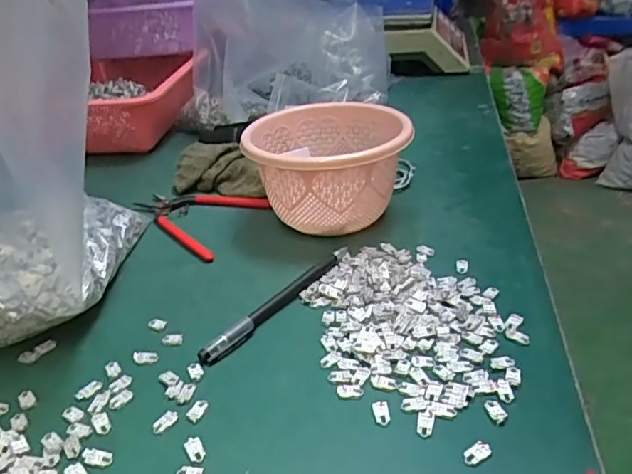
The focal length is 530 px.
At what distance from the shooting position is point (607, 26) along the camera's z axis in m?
2.275

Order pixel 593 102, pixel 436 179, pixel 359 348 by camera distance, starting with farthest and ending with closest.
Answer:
pixel 593 102 > pixel 436 179 > pixel 359 348

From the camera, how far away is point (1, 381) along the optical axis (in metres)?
0.345

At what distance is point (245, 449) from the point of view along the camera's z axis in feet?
0.944

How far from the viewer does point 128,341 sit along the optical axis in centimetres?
37.0

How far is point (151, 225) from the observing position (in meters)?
0.524

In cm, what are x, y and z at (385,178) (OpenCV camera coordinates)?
(5.9, -4.9, 44.7)

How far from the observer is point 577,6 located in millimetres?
2176

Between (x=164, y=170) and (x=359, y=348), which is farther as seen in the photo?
(x=164, y=170)

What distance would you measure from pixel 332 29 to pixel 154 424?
0.617 meters

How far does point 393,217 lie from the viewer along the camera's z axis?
50.0 cm

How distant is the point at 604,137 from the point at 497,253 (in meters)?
2.195

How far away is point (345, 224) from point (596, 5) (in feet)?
7.503

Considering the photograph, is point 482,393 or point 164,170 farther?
point 164,170

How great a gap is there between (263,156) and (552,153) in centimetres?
214.3

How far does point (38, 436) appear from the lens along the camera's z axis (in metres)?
0.302

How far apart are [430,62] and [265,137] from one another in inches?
19.39

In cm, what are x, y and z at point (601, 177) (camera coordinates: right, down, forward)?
(123.4, -25.7, 226.9)

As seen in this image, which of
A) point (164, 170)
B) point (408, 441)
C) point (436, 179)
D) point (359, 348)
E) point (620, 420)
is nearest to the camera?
point (408, 441)

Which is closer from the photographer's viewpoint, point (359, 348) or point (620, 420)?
point (359, 348)

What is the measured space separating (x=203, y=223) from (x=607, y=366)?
3.897 ft

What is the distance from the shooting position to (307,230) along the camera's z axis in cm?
47.8

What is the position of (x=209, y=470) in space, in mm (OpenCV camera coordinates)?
(-56, 123, 277)
